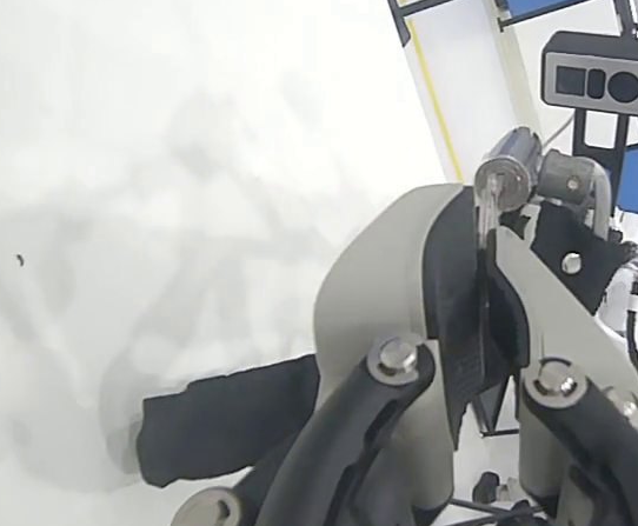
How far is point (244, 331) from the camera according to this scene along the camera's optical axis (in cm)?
34.9

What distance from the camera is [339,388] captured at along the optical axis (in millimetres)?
93

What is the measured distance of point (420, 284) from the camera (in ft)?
0.349

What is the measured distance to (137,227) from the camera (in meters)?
0.301

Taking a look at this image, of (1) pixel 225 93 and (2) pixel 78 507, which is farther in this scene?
(1) pixel 225 93

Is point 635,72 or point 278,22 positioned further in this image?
point 278,22

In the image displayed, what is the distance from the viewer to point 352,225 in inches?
18.66

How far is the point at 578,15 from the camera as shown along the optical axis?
150.83 inches

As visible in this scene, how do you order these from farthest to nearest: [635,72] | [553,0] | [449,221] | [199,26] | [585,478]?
[553,0]
[199,26]
[635,72]
[449,221]
[585,478]

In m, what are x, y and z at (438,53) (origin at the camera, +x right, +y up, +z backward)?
(0.681, 1.245, -3.234)

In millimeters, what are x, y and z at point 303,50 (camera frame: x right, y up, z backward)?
(-14, 170, -460)

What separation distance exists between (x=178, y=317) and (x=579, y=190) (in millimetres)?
213

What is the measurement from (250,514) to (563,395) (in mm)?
48

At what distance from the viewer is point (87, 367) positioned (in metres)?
0.267

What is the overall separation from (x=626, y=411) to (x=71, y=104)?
10.73 inches

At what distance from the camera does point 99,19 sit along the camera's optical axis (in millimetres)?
302

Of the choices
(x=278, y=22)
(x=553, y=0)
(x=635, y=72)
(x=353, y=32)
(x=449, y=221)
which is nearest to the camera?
(x=449, y=221)

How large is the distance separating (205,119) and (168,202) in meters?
0.062

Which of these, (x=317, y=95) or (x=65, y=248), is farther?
(x=317, y=95)

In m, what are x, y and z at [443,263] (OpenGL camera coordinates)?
(0.025, 0.000, -0.115)

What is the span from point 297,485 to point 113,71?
0.895ft

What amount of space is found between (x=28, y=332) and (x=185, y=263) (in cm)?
8.7

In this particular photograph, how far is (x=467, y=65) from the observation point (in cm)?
365.8
